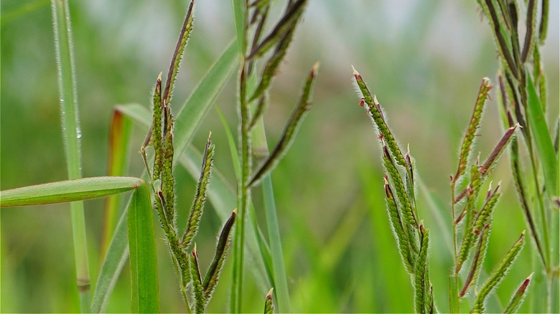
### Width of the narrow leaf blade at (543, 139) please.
0.6 centimetres

